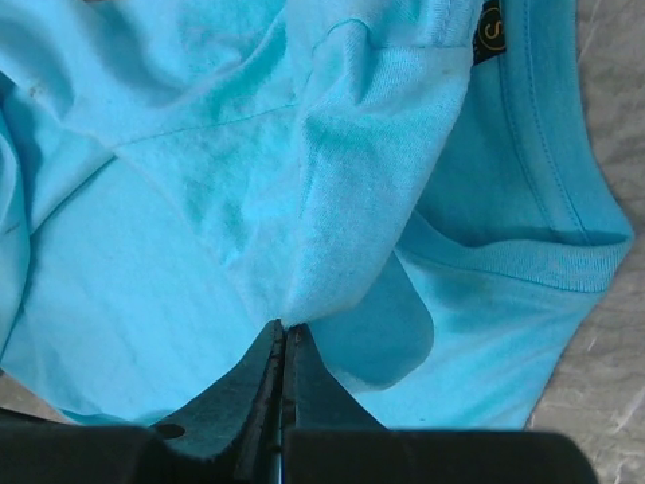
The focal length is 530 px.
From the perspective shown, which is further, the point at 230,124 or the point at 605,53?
the point at 230,124

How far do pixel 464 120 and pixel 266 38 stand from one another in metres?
0.077

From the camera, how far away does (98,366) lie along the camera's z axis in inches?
13.64

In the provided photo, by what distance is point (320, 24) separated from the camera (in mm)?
145

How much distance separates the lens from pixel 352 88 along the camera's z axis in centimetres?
12.7

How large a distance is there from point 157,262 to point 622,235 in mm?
217

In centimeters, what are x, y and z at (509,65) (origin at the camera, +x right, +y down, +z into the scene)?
(6.2, -5.9, 18.0)

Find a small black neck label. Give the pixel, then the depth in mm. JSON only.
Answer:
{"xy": [492, 31], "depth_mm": 177}

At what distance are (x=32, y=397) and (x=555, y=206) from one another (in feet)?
1.307

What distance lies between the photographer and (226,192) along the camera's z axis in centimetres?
21.2

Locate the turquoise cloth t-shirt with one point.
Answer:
(175, 217)

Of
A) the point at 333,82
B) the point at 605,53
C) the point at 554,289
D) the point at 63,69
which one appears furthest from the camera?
the point at 63,69

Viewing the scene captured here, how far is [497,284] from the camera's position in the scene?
207mm

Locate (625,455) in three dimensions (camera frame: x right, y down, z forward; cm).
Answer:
(12.7, 8.9, 21.9)

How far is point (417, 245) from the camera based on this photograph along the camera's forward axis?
8.22 inches

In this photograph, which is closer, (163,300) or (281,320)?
(281,320)

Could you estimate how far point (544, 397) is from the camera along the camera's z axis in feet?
0.735

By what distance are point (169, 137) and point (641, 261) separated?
0.181m

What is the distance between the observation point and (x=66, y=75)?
8.53 inches
